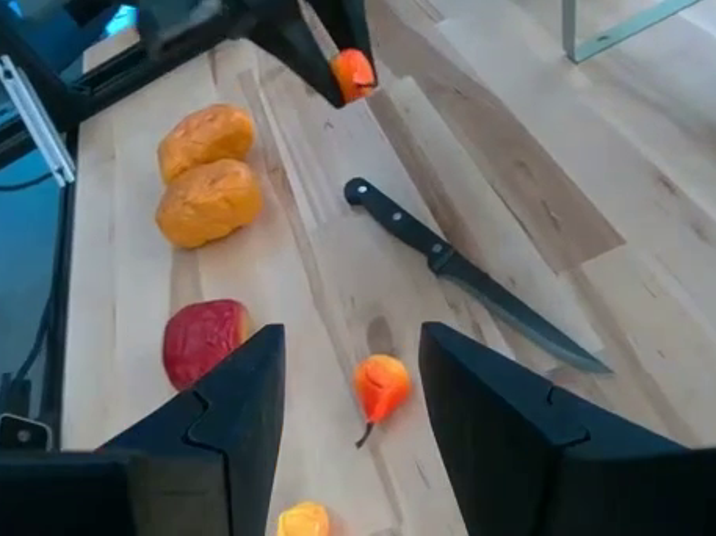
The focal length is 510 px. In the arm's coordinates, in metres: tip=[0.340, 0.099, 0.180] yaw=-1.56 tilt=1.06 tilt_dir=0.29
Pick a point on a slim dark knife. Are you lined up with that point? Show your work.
Slim dark knife: pixel (450, 267)
Going straight down, the gripper lands at: (502, 501)
Gap right in the image ≈ -0.003 m
Gap up in the image ≈ 0.134 m
Image right, in the arm's axes = (cos(yaw), sin(yaw)) = (cos(-1.56), sin(-1.56)) = (0.011, -1.000)
Image up, in the arm's axes = (-sin(yaw), cos(yaw)) = (1.000, 0.011)
Move = gap right * image right + gap up * image up = -0.003 * (0.011, -1.000) + 0.134 * (1.000, 0.011) = (0.134, 0.004) m
New position = tip + move = (0.340, 0.099) + (0.134, 0.004) = (0.474, 0.103) m
Distance to move = sqrt(0.134^2 + 0.004^2) = 0.134 m
Lined up (within 0.02 m)? 0.134 >= 0.02, so no
